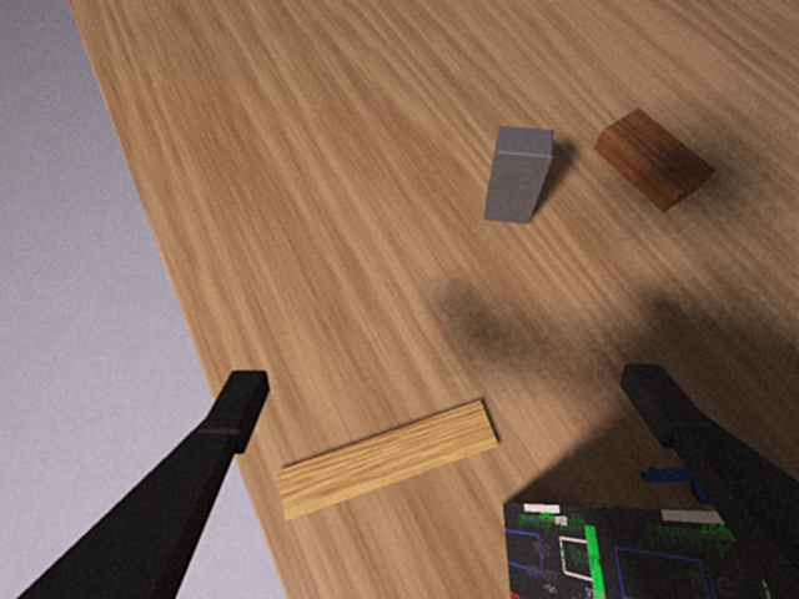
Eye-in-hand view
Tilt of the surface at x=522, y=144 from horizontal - 0°
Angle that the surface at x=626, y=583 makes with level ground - 73°
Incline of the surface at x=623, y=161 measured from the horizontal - 90°
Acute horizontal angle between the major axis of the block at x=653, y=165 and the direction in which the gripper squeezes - 57°
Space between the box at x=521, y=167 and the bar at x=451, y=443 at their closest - 4.0 in
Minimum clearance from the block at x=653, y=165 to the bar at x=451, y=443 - 5.8 in
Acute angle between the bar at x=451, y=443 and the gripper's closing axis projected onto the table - 18°
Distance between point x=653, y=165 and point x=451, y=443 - 7.0 in
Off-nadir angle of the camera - 23°
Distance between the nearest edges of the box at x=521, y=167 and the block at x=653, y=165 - 2.0 in
